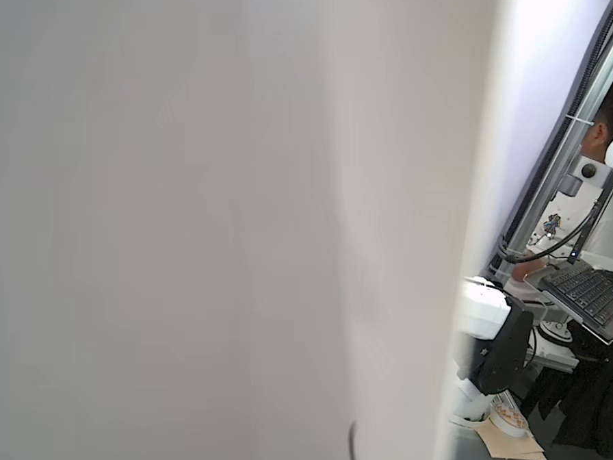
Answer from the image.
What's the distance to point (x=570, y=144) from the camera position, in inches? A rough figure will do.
Somewhere near 29 in.
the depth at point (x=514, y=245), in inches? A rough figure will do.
That's 32 in.
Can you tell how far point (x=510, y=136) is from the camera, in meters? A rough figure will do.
It's 0.76 m away.
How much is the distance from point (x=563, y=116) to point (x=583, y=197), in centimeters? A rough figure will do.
14 cm
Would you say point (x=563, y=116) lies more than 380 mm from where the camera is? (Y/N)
Y
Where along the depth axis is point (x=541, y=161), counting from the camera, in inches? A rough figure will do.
30 in or so.
